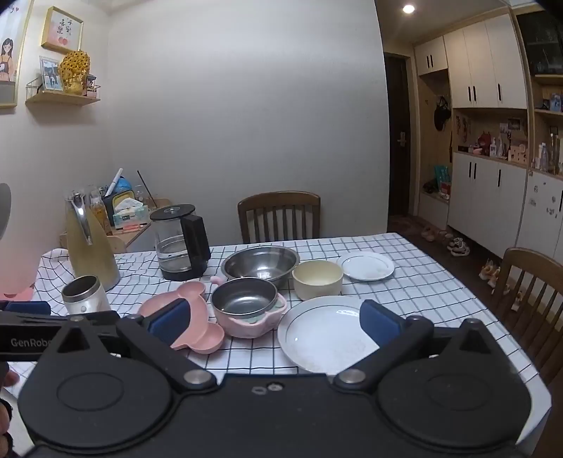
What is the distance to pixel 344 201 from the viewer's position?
1.471 metres

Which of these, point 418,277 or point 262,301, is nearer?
point 262,301

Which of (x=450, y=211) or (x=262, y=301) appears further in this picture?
(x=450, y=211)

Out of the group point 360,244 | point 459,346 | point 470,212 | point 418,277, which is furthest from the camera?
point 470,212

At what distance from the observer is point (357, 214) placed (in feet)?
4.942

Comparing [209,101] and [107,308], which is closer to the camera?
[107,308]

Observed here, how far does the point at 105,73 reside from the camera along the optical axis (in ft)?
3.495

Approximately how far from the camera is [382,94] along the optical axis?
1.237m

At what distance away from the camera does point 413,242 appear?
245.8 centimetres

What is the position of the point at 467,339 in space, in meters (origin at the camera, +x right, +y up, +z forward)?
(0.068, -0.035, 0.069)

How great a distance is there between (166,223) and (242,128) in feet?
2.876

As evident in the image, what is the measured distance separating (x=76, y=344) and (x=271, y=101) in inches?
55.24

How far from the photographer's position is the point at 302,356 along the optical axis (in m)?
0.409

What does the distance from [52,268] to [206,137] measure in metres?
0.996

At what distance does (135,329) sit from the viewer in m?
0.074

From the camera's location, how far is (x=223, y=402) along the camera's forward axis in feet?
0.158

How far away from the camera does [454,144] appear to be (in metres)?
2.090

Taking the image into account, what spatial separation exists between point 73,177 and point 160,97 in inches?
25.04

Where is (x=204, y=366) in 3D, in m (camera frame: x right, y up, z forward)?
(-0.120, -0.212, 0.393)

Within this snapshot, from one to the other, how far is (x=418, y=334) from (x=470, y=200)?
2.645 meters

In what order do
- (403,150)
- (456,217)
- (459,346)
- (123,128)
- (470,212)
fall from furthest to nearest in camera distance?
(403,150)
(456,217)
(470,212)
(123,128)
(459,346)

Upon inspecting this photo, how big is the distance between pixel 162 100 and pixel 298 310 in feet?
4.335

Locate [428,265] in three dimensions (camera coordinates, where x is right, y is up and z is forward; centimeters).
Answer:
(42.6, -7.1, 64.3)
